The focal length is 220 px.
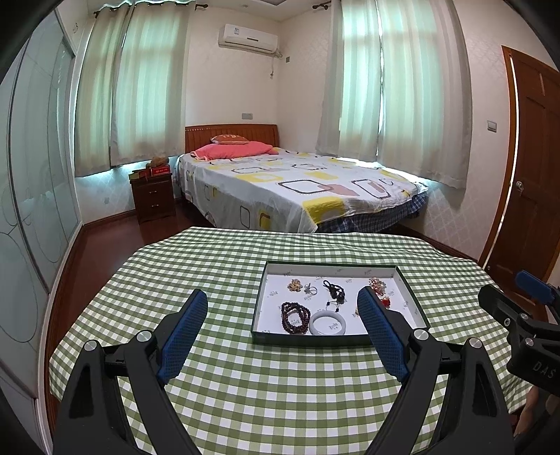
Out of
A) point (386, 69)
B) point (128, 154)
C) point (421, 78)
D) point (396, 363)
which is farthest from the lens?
point (128, 154)

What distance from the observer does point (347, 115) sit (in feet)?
6.183

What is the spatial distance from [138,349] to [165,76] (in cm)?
274.0

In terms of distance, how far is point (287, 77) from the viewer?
244.9 centimetres

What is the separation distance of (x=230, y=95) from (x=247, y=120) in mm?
441

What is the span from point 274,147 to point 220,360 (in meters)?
2.753

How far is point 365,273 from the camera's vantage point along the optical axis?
50.0 centimetres

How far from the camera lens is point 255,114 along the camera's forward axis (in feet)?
8.751

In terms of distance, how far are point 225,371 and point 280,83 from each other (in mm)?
3350

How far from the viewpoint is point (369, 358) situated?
301 millimetres

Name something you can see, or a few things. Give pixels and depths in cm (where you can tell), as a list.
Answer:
- bed [297,185]: 102.9 cm
- wooden door [525,175]
- green checked tablecloth [280,392]: 25.2 cm
- white bangle [328,323]
- nightstand [153,196]: 189.7 cm
- dark bead bracelet [295,316]

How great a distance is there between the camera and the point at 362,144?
1.873m

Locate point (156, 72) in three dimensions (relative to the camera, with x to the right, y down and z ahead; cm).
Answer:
(-142.1, -180.8, 157.1)

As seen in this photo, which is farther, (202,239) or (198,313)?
(202,239)

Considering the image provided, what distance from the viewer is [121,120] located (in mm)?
1541

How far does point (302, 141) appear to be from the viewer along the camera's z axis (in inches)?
103.39

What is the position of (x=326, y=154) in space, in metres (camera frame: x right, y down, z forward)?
(0.487, -0.903, 2.286)

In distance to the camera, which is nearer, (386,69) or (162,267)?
(162,267)
